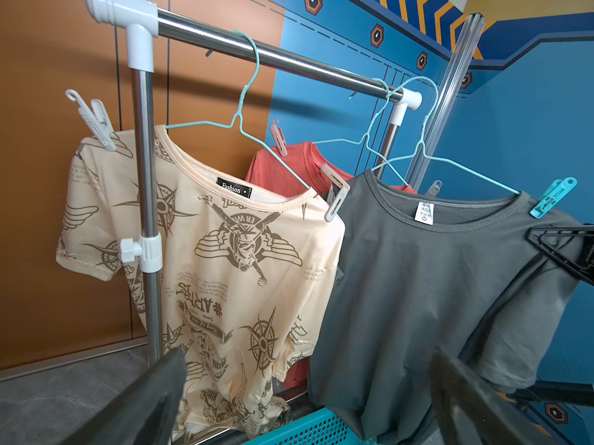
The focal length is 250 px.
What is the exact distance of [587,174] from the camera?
529mm

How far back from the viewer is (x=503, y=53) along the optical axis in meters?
0.653

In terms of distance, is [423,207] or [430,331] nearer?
[423,207]

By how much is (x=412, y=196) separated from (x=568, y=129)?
539 millimetres

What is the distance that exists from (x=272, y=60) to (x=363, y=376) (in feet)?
1.649

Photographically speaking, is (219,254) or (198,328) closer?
(219,254)

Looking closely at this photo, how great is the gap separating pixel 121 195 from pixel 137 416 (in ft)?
1.224

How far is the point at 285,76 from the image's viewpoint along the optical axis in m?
0.550

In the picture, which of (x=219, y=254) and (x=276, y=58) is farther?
(x=219, y=254)

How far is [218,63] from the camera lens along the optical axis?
483 mm

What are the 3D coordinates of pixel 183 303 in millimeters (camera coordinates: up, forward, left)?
(-136, 459, 201)

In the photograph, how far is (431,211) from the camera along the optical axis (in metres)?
0.350

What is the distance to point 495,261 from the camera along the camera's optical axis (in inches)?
12.98

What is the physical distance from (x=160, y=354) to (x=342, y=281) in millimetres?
325

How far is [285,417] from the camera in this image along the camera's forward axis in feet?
1.751

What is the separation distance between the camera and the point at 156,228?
34.1cm

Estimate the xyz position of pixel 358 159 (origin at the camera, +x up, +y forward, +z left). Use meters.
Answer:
(0.182, 0.753, -0.188)

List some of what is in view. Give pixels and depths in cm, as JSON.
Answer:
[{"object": "pale grey clothespin", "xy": [336, 204], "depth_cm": 36.0}]
